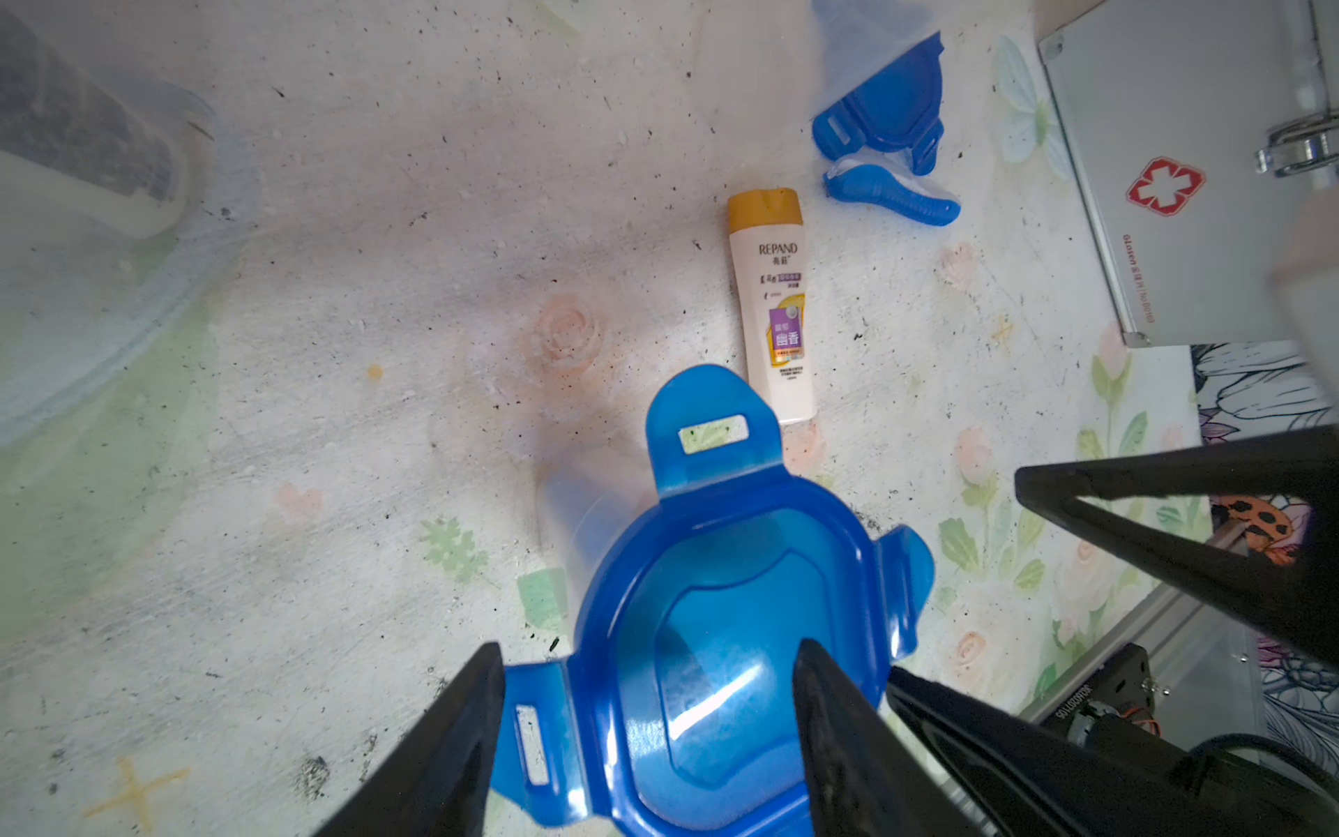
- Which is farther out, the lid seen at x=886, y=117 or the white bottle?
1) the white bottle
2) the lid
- 2
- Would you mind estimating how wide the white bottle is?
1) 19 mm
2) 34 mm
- 2
